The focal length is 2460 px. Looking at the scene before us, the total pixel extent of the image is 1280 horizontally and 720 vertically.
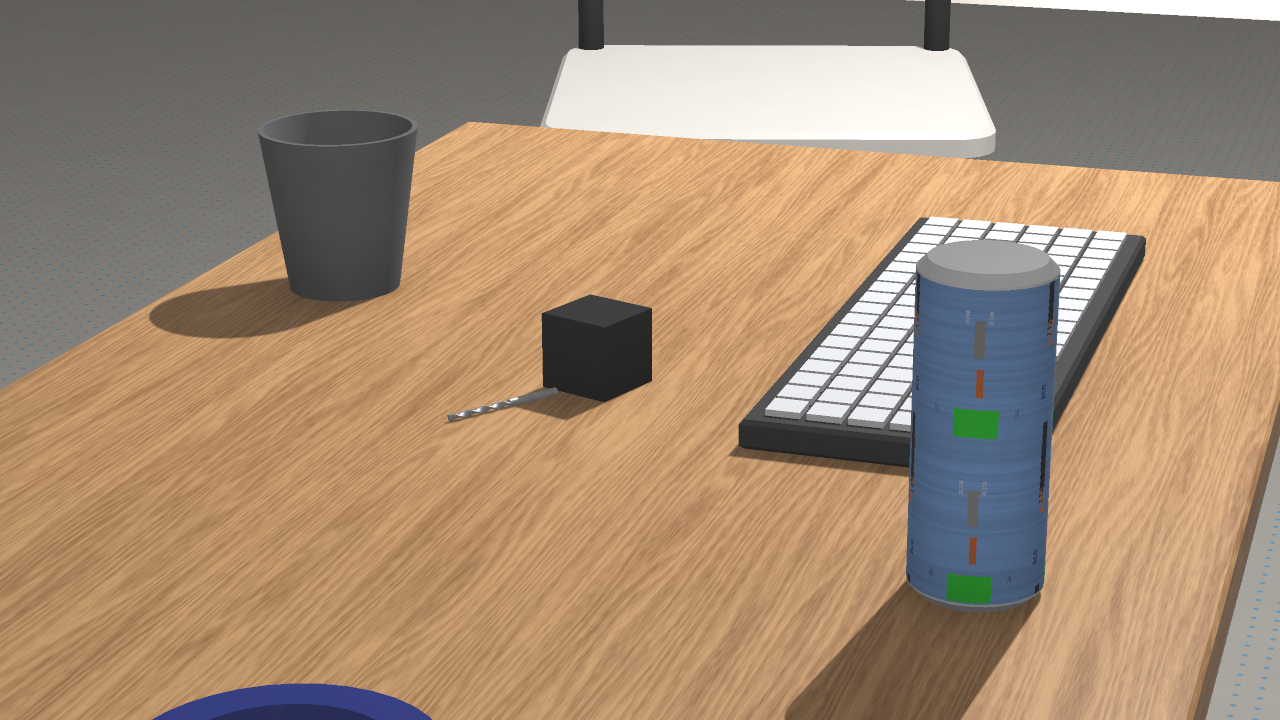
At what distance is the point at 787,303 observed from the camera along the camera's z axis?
1302mm

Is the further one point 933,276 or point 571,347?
point 571,347

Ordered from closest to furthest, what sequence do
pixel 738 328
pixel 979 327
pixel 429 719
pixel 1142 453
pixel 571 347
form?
pixel 429 719
pixel 979 327
pixel 1142 453
pixel 571 347
pixel 738 328

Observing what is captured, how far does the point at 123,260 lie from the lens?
140.30 inches

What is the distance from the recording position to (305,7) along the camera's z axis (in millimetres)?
5431

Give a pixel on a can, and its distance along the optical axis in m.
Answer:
(981,423), 0.903 m

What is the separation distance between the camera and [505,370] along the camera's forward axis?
1202 mm

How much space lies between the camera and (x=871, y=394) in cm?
111.5

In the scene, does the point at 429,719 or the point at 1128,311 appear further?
the point at 1128,311

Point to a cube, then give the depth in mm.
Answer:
(597, 347), 1150 mm

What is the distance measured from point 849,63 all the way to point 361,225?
1.407 meters

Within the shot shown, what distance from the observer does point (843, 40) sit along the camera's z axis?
16.578ft

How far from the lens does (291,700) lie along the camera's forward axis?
812 mm

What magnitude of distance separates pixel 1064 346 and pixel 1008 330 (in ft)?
0.988

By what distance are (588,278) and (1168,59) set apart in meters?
3.712

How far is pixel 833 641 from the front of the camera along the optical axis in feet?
2.980

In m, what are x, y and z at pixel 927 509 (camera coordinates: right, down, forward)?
(0.108, 0.056, 0.925)

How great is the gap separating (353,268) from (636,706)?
498mm

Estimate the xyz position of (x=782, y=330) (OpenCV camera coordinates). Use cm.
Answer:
(7.3, -1.5, 125.9)
